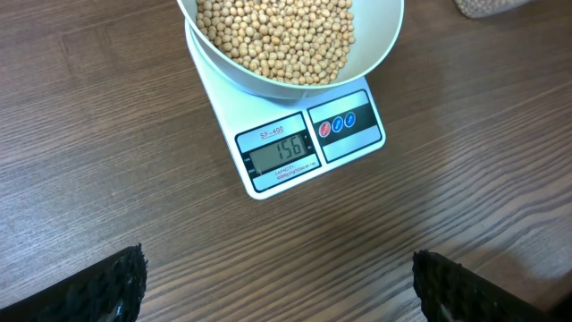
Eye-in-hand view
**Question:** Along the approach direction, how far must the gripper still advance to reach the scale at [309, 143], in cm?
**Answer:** 18.1 centimeters

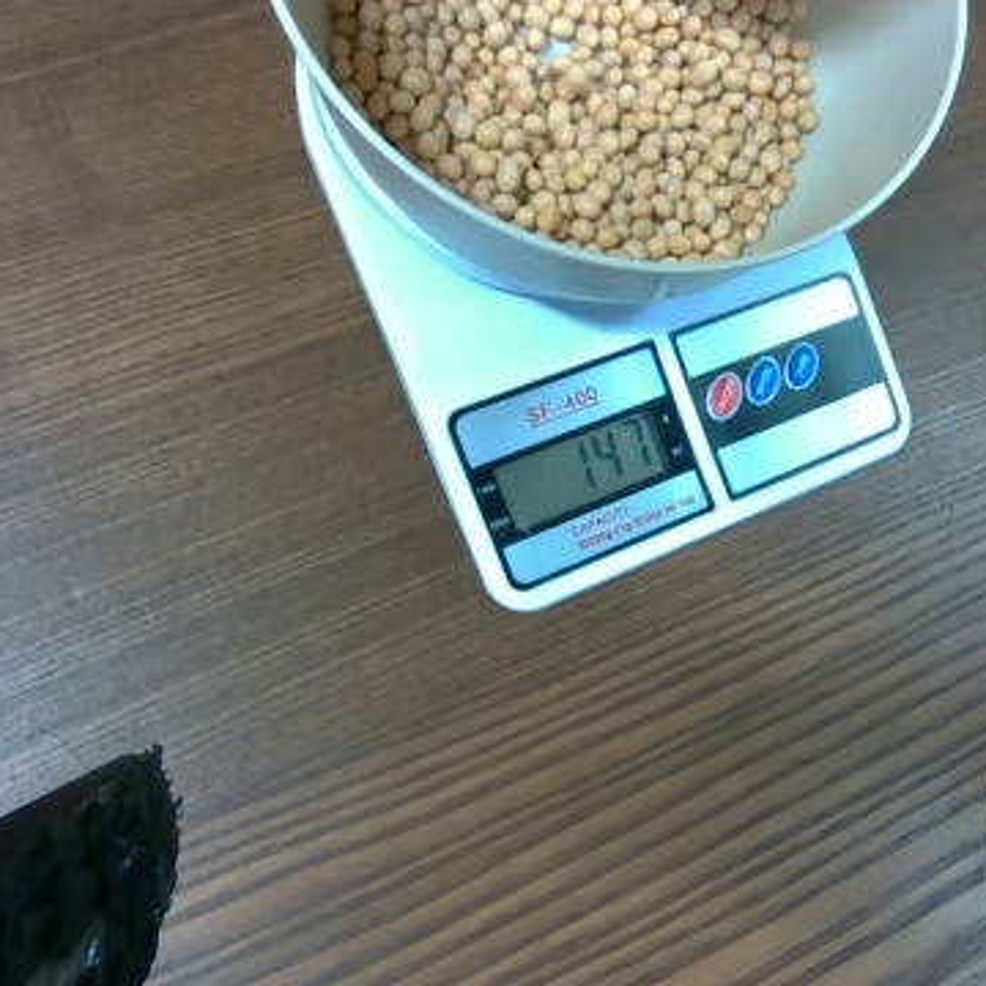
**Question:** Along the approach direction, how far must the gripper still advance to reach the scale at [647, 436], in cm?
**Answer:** 17.9 centimeters

